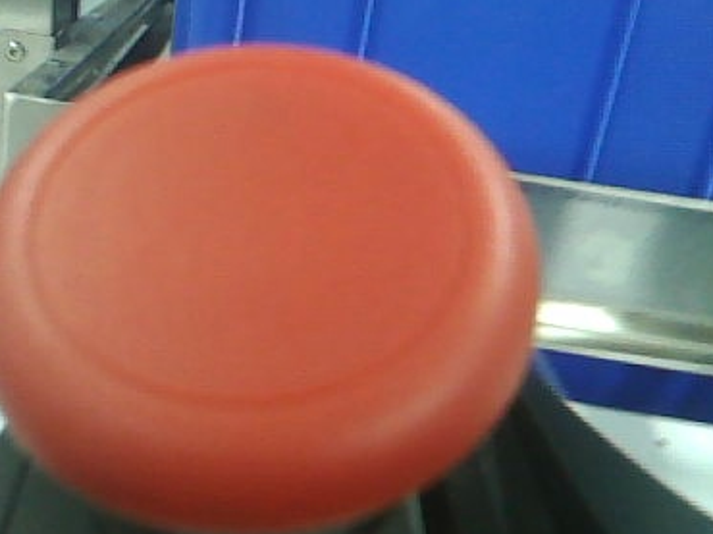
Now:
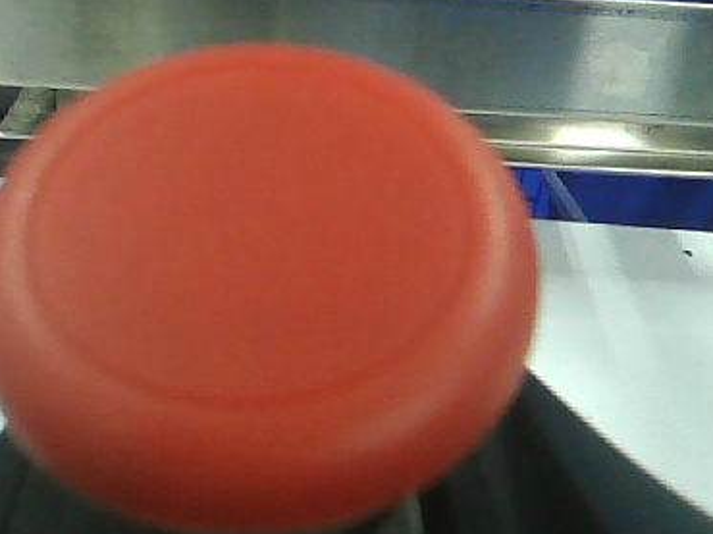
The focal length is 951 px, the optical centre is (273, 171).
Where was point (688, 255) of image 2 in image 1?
[661, 445]
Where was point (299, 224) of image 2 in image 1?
moved
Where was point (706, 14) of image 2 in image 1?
[689, 210]
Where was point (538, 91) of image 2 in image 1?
hidden
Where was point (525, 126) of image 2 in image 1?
hidden
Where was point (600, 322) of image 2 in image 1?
hidden
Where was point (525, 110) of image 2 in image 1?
hidden
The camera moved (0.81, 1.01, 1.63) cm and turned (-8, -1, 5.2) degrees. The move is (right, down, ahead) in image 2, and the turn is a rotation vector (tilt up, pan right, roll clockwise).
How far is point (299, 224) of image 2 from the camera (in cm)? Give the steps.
In image 1: it moved, so can't triangulate
Depth by eye ≈ 7.6 cm
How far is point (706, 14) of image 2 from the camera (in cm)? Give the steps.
In image 1: (689, 210)
Lens distortion: small
Without the rotation = (689, 210) rotated by (8, 1, -5.2) degrees = (708, 38)
Parallax in y = 38 − 14 = 24 px
Pixels from centre = 38 − 171 = -133 px
Depth = (focal length × move down − pixels from centre × move ahead) ÷ parallax = (951 × 1.01 − (-133) × 1.63) ÷ 24 = (960.51 − (-216.79)) ÷ 24 = 1177.3 ÷ 24 = 49.1 cm
